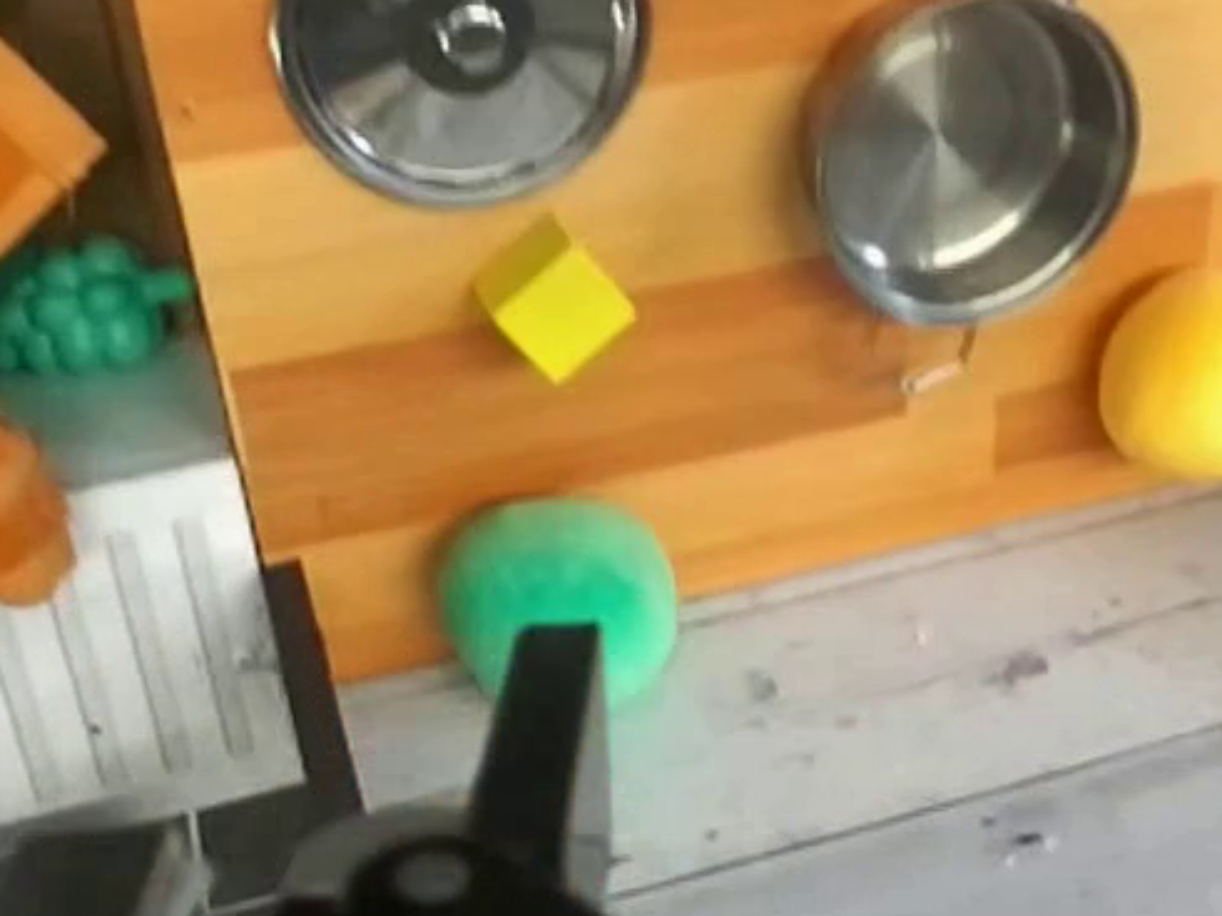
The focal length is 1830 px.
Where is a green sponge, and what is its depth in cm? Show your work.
Pixel: (553, 561)
Opposite edges: (441, 601), (675, 601)
Size in the image = 675 - 441 = 234 px
Physical size ≈ 6.8 cm
Distance = focal length × physical size / size in the image = 1830 × 6.8 / 234 = 53.2 cm
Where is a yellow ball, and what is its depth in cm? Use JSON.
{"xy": [1205, 354], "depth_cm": 57.7}
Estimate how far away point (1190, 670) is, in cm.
54.9
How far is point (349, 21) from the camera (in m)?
0.520
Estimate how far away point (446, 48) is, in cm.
52.8
